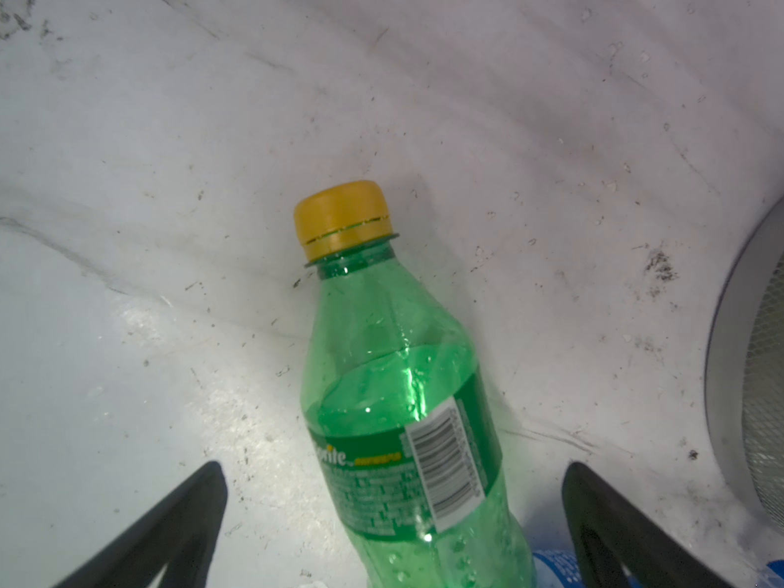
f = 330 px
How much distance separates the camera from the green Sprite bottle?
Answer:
approximately 3.5 inches
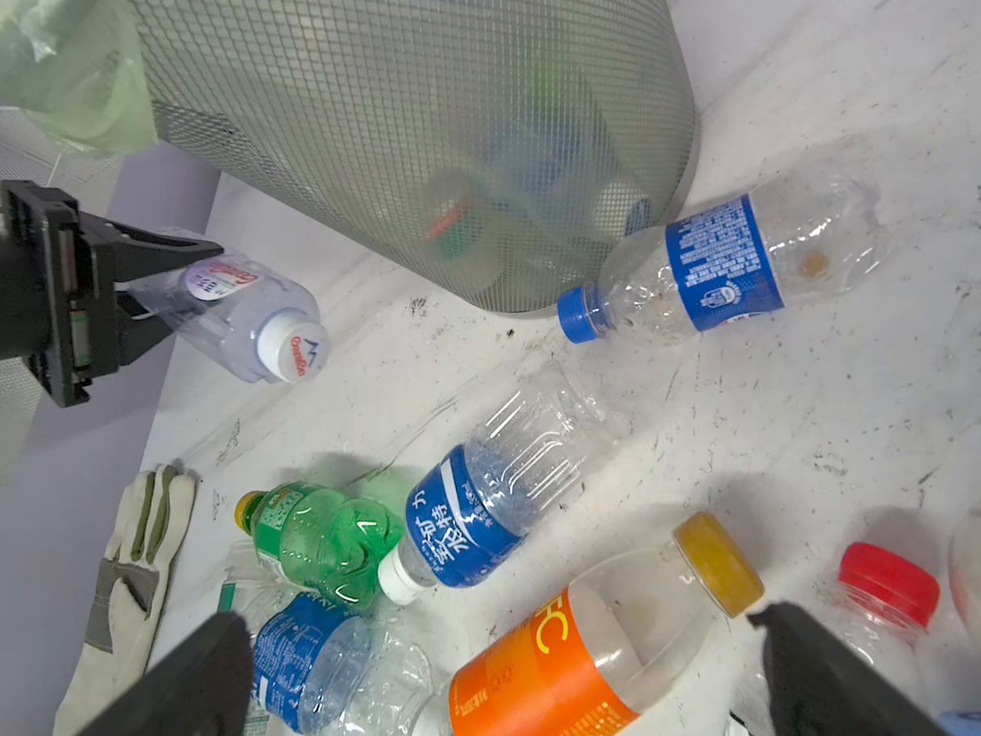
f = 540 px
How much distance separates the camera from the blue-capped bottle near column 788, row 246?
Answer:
approximately 9.5 inches
